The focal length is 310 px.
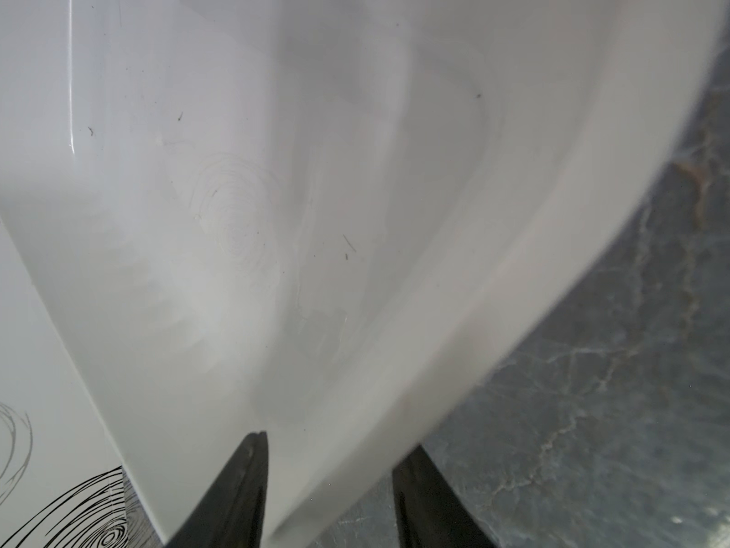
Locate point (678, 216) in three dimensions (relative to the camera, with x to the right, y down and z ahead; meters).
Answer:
(0.080, -0.014, 0.090)

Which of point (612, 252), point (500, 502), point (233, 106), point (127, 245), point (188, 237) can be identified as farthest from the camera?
point (127, 245)

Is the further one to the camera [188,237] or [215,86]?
[188,237]

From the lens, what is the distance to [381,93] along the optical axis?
116 mm

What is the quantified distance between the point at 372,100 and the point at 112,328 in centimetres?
20.5

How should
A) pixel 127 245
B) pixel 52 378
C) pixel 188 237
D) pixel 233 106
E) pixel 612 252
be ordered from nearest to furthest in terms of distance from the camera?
pixel 612 252 < pixel 233 106 < pixel 188 237 < pixel 127 245 < pixel 52 378

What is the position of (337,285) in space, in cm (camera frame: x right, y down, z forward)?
(-1.4, 0.5, 14.6)

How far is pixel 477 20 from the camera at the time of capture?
98 mm

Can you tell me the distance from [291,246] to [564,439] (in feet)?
0.43

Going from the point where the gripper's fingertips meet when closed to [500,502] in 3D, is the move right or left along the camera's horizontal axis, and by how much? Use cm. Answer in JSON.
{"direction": "right", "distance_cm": 6.4}

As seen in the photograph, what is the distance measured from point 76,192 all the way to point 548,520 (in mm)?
363

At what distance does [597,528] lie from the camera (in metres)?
0.11

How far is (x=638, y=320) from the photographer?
98 mm

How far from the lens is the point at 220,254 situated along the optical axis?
0.602 ft

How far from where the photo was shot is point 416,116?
11.2 cm

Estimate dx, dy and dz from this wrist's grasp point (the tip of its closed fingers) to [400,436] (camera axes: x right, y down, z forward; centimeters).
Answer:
(2.7, 2.0, 5.2)

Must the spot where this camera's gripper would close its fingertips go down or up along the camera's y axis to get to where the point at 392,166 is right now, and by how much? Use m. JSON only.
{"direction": "up", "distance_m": 0.089}

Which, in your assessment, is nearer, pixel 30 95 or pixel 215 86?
pixel 215 86

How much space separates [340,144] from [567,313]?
0.329 ft

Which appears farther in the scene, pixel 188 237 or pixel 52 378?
pixel 52 378

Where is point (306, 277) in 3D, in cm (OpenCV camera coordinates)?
(-3.1, 0.2, 15.4)

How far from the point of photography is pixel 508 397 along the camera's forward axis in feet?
0.39

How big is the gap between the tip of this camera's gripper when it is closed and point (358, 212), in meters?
0.08

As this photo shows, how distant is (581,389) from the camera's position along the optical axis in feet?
0.35

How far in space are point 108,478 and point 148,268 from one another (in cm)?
44.2

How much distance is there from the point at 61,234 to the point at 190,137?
142 mm

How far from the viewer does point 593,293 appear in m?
0.10
